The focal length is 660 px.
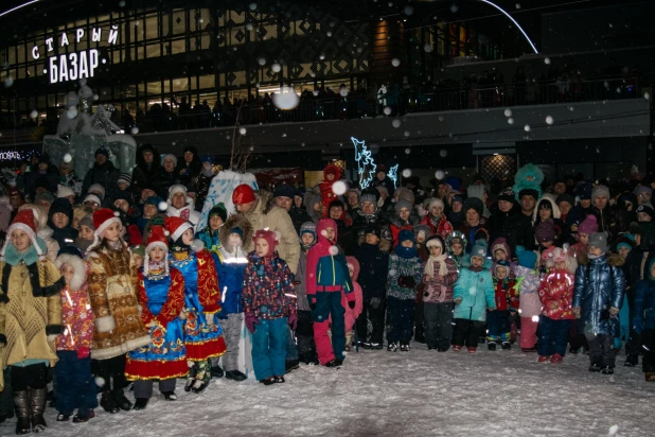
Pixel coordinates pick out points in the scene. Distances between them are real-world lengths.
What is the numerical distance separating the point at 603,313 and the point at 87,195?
672 centimetres

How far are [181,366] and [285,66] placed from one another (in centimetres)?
2607

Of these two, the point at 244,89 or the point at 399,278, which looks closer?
the point at 399,278

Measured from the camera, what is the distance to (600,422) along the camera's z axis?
5398 millimetres

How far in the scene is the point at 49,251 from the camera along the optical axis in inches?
244

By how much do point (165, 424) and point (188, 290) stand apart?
4.17 feet

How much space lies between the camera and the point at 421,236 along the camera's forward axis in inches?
344

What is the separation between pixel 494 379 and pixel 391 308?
188cm

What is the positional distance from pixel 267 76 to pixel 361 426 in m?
27.5

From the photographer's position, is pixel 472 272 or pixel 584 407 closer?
pixel 584 407

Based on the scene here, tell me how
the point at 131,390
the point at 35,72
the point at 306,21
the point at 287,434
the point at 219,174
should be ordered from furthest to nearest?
the point at 35,72, the point at 306,21, the point at 219,174, the point at 131,390, the point at 287,434

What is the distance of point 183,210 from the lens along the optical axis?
25.9ft

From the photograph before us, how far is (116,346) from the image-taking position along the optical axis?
5730 millimetres

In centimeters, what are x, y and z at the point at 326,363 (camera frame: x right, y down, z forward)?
(-1, 162, 740)

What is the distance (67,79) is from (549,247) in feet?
114

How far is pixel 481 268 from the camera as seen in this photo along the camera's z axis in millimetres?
8367

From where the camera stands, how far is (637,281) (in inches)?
287

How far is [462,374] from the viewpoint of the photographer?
6988 mm

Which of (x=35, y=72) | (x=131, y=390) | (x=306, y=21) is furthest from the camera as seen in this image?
(x=35, y=72)

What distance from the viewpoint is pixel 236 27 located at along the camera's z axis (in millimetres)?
32656

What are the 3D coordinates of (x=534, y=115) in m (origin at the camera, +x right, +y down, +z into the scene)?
(6.88, -3.43, 21.95)

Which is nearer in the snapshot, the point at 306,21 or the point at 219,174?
the point at 219,174

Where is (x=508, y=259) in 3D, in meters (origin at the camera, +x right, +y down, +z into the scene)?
(2.35, 0.53, 8.59)
